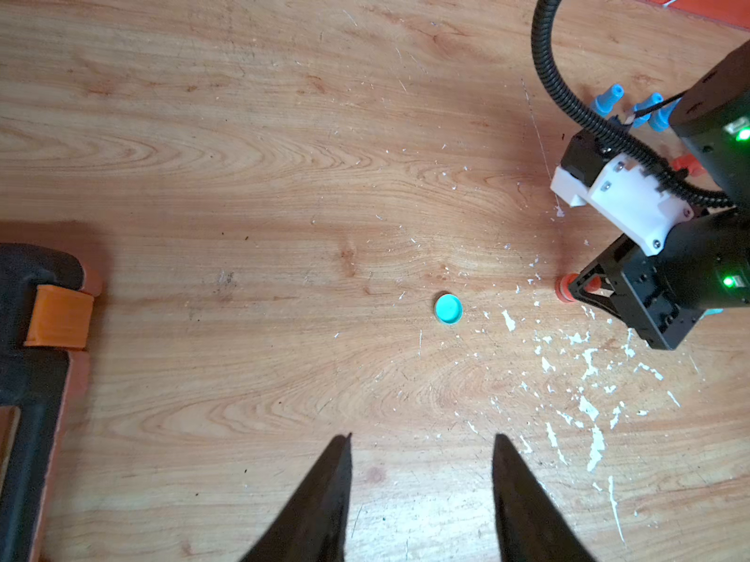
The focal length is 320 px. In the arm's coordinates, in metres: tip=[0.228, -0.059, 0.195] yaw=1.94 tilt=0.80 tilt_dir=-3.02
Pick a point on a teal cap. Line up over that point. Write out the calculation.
Teal cap: pixel (448, 308)
Going straight down, the gripper lands at: (366, 402)
Error right in the picture ≈ 0.073 m
Error up in the picture ≈ 0.077 m
Picture right, in the arm's axes = (cos(yaw), sin(yaw)) = (cos(1.94), sin(1.94)) = (-0.361, 0.933)
Picture up, in the arm's axes = (-sin(yaw), cos(yaw)) = (-0.933, -0.361)
Move = error right * picture right + error up * picture up = 0.073 * (-0.361, 0.933) + 0.077 * (-0.933, -0.361) = (-0.098, 0.040) m
New position = tip + move = (0.228, -0.059) + (-0.098, 0.040) = (0.130, -0.019) m
Distance to move = sqrt((-0.098)^2 + 0.040^2) = 0.106 m
Lined up already (within 0.02 m)? 0.106 >= 0.02, so no
